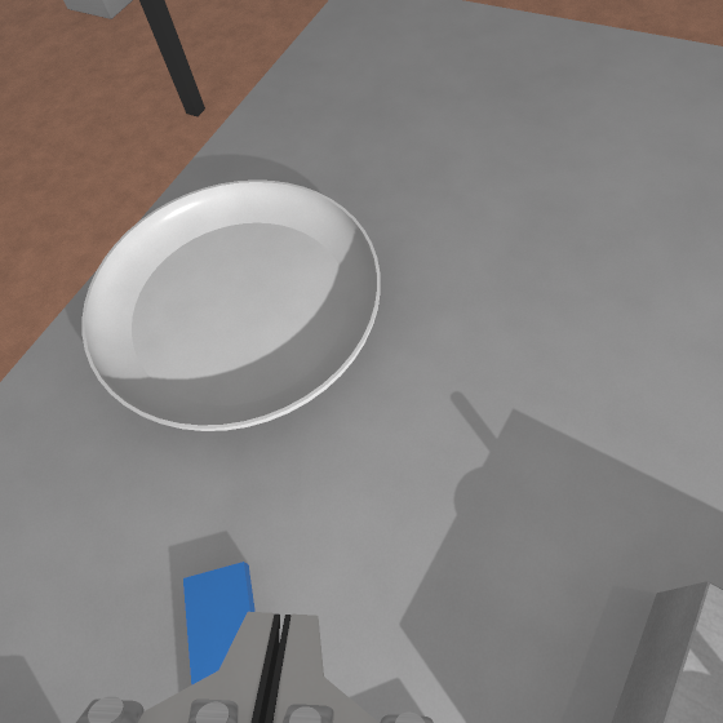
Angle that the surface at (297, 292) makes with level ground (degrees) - 0°
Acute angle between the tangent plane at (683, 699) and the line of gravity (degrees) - 90°
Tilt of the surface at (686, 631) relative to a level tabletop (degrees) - 89°
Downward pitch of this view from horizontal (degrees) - 61°
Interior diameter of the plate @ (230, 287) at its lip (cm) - 14 cm
